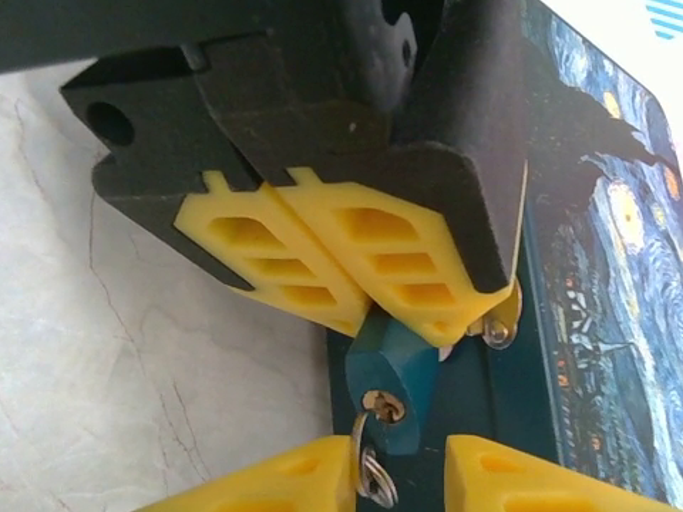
offset fingertips→the padlock at (390, 380), gripper frame, all three axes
Report lengths in meters. Answer in a sentence.
The arm brings its fingertips to the padlock at (390, 380) by translating the gripper 0.002 meters left, 0.009 meters up and 0.011 meters forward.
